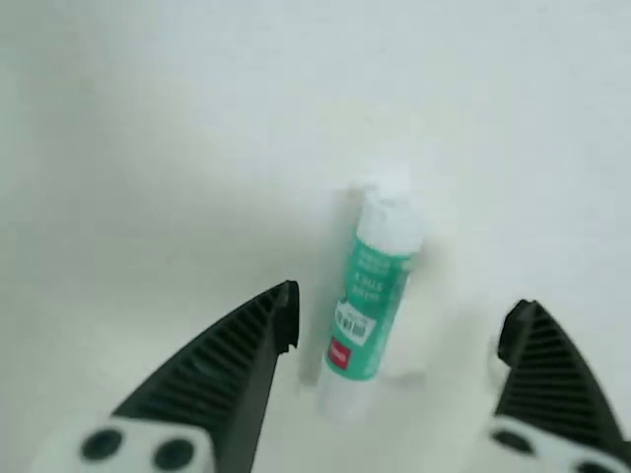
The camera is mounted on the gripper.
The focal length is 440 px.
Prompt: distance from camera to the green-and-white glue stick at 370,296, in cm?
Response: Approximately 13.4 cm.

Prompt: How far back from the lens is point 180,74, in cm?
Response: Approximately 12.9 cm.

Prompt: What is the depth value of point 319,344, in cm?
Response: Approximately 16.6 cm.

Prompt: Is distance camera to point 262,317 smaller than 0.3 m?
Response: Yes.

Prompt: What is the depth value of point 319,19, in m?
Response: Approximately 0.121 m.

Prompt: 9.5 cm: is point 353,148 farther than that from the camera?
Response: Yes.

